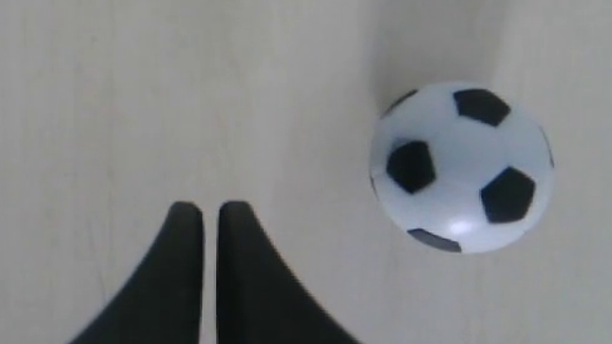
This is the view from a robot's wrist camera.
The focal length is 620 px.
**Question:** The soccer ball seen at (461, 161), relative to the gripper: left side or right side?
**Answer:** Looks like right.

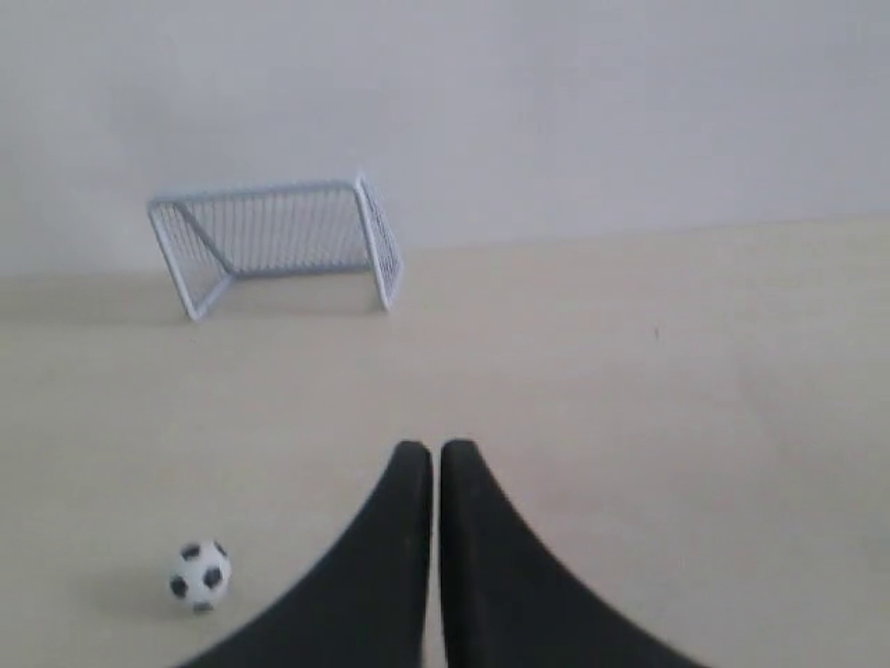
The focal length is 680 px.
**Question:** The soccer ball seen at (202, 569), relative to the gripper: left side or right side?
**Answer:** Looks like left.

